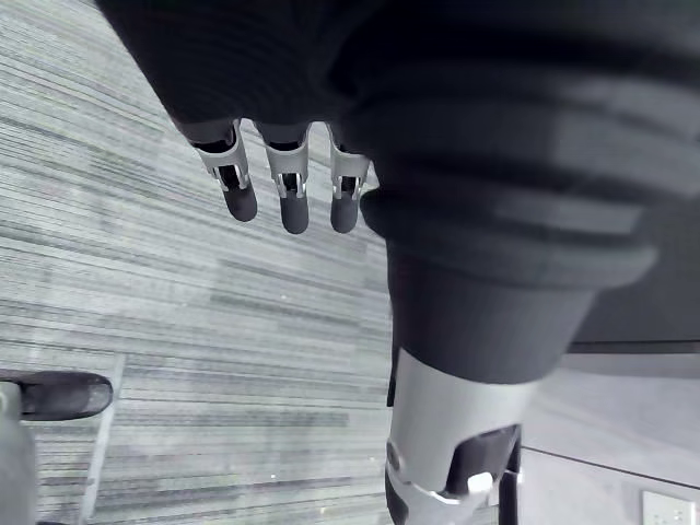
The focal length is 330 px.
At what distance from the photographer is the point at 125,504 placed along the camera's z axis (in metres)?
0.491

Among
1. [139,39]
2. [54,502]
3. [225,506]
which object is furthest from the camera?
[225,506]

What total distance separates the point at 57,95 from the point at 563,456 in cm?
133.9

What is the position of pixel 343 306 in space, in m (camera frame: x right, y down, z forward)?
(-0.032, 0.072, 0.732)

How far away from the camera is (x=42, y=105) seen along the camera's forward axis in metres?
0.490

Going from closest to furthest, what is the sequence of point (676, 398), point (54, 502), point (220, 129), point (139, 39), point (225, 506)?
point (139, 39)
point (220, 129)
point (54, 502)
point (225, 506)
point (676, 398)

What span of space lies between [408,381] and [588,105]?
6.1cm

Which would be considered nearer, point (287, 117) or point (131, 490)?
point (287, 117)

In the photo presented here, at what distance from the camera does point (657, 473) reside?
0.728 metres

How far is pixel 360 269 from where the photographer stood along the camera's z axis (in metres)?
0.772

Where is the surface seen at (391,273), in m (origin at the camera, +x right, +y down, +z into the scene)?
(0.007, 0.000, 0.071)

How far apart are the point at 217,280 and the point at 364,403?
40.8cm

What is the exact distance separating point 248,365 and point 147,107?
483 millimetres

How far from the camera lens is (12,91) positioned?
47.2cm

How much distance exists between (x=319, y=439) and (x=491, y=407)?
682 millimetres

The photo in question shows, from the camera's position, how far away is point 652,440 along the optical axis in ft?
2.459

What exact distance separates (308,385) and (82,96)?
0.624 meters

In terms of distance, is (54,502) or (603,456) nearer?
(54,502)

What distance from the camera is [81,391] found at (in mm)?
464

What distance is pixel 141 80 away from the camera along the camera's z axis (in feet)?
1.866

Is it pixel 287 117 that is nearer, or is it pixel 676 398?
pixel 287 117

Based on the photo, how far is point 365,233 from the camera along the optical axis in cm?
79.6

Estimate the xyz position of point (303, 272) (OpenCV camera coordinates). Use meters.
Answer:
(-0.114, -0.003, 0.690)
